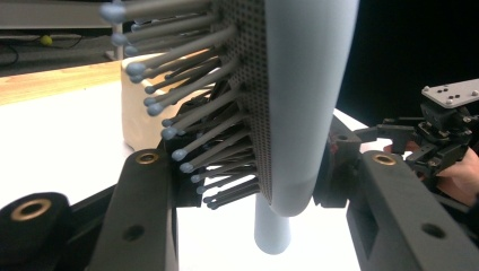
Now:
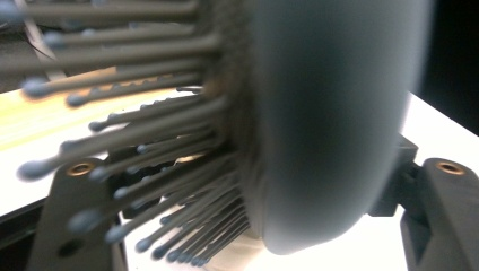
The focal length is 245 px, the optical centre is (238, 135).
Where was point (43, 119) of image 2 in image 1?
[18, 96]
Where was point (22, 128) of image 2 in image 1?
[0, 100]
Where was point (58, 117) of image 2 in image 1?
[30, 95]
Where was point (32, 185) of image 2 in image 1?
[18, 126]
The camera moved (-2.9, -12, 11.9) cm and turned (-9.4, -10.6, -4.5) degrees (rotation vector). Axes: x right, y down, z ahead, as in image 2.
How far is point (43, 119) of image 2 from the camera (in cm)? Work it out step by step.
Same point in image 1: (18, 96)
Lens distortion: small
Corrected for the turn = (18, 96) rotated by (9.4, 10.6, 4.5) degrees = (87, 47)
Shift in y = 47 - 119 = -72 px
Pixels from centre = 47 - 135 = -88 px
Depth = (focal length * move down - pixels from centre * move ahead) / shift = (245 * (-12) - (-88) * 11.9) / (-72) = (-2940 - (-1047.2)) / (-72) = -1892.8 / (-72) = 26.3 cm
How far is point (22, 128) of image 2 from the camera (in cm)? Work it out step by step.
Same point in image 1: (0, 100)
Lens distortion: small
Corrected for the turn = (0, 100) rotated by (9.4, 10.6, 4.5) degrees = (73, 50)
Shift in y = 50 - 128 = -78 px
Pixels from centre = 50 - 135 = -85 px
Depth = (focal length * move down - pixels from centre * move ahead) / shift = (245 * (-12) - (-85) * 11.9) / (-78) = (-2940 - (-1011.5)) / (-78) = -1928.5 / (-78) = 24.7 cm
